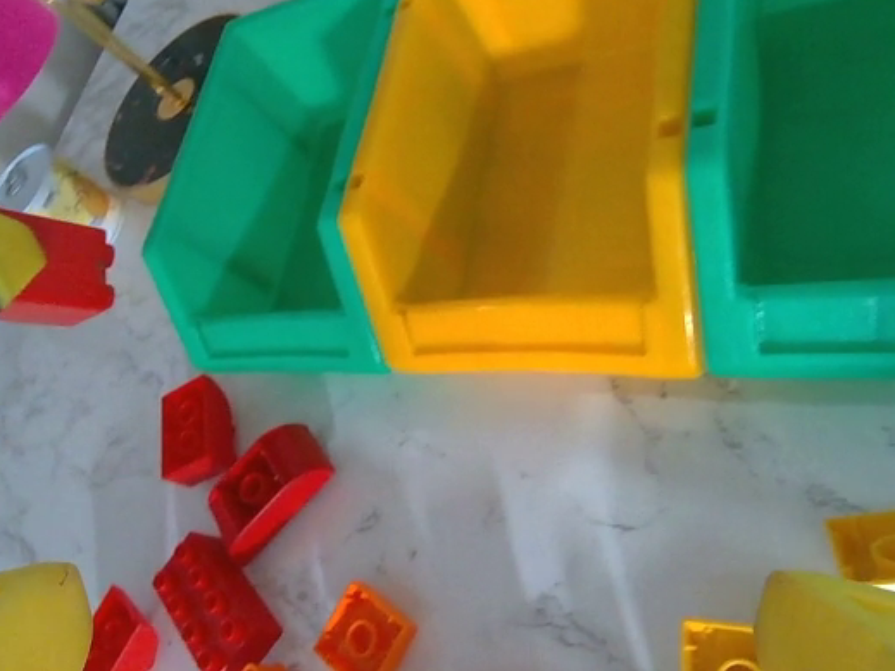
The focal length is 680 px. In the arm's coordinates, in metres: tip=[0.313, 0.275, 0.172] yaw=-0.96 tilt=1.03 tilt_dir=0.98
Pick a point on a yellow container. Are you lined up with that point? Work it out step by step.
Yellow container: at (516, 207)
Spot straight below the gripper: (682, 665)
Gap right in the image ≈ -0.038 m
Gap up in the image ≈ 0.189 m
Image right, in the arm's axes = (cos(yaw), sin(yaw)) = (cos(-0.96), sin(-0.96)) = (0.574, -0.819)
Image up, in the arm's axes = (-sin(yaw), cos(yaw)) = (0.819, 0.574)
Move = gap right * image right + gap up * image up = -0.038 * (0.574, -0.819) + 0.189 * (0.819, 0.574) = (0.133, 0.140) m
Goal = tip + move = (0.313, 0.275) + (0.133, 0.140) = (0.446, 0.415) m
Distance to move = sqrt(0.133^2 + 0.140^2) = 0.193 m
Lined up (within 0.02 m)? 0.193 >= 0.02, so no
